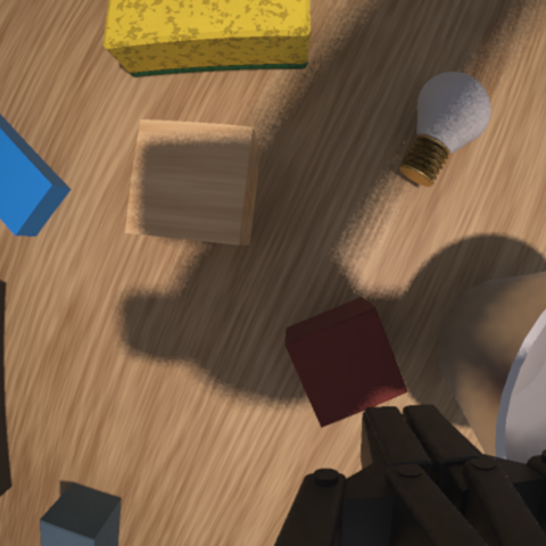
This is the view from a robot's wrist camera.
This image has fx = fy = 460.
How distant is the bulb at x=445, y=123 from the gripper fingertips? 12.5 cm
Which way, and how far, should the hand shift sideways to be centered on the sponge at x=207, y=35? 6.2 cm left
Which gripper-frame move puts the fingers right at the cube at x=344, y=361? 0.9 cm left, then 0.6 cm up, then 5.7 cm forward
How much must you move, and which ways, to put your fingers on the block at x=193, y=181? 6.4 cm left, then 7.3 cm up, then 5.0 cm forward
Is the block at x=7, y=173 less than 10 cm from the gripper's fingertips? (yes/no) no
